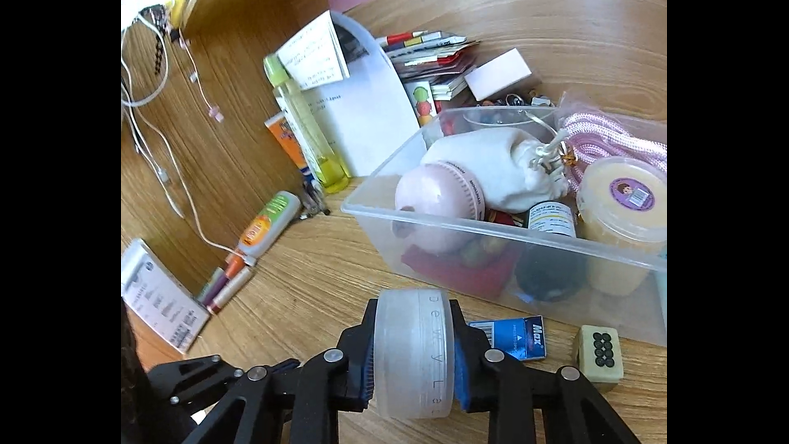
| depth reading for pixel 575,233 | 109 mm |
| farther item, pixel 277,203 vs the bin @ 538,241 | Pixel 277,203 |
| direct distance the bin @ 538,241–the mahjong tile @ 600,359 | 72 mm |
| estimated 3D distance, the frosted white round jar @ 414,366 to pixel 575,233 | 104 mm |
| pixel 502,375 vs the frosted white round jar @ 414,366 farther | The frosted white round jar @ 414,366 |
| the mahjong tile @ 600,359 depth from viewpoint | 78 mm |
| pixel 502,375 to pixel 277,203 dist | 352 mm |
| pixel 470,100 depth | 259 mm |
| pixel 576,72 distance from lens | 210 mm |
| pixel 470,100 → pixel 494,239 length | 218 mm |
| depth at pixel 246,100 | 314 mm |
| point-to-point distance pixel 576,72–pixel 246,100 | 457 mm |
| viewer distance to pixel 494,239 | 103 mm |
